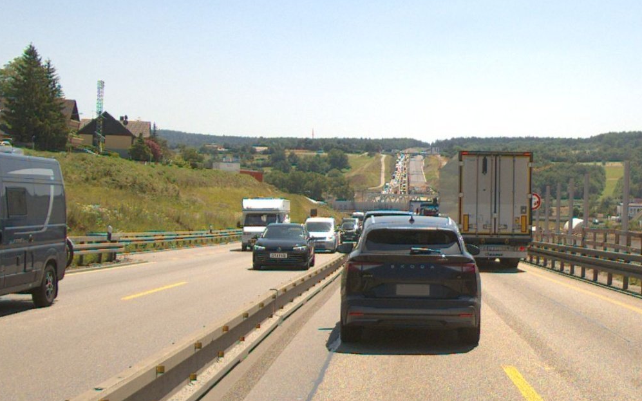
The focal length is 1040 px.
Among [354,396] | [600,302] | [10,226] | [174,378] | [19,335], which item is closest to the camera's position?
[174,378]

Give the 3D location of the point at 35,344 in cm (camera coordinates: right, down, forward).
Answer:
(-347, 169, 1309)

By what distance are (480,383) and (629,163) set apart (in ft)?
126

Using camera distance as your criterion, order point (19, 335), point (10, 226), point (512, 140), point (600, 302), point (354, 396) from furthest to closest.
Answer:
point (512, 140), point (600, 302), point (10, 226), point (19, 335), point (354, 396)

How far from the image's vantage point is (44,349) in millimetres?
12587

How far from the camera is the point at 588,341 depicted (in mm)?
13715

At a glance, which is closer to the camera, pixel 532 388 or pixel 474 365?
pixel 532 388

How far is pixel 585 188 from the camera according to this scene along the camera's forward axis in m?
56.0

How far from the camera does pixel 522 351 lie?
41.4 ft

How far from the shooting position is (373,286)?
12.5 m

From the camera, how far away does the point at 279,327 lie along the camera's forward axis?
15169 mm

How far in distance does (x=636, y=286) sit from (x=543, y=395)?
18.2 meters

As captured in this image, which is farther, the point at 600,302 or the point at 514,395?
the point at 600,302

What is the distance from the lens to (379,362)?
11.5m

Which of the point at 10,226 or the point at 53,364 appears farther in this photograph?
the point at 10,226

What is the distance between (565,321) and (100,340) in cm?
743

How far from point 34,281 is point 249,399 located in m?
9.53

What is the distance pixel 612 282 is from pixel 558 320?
12.4 metres

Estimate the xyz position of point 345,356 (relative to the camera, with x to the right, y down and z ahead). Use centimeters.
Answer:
(29, 174, 1214)

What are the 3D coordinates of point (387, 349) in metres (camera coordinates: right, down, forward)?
(0.82, 1.75, 12.74)

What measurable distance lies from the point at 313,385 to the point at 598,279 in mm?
21647

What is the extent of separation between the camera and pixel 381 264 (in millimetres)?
12497

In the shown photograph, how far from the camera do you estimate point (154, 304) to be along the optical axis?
19.3 meters
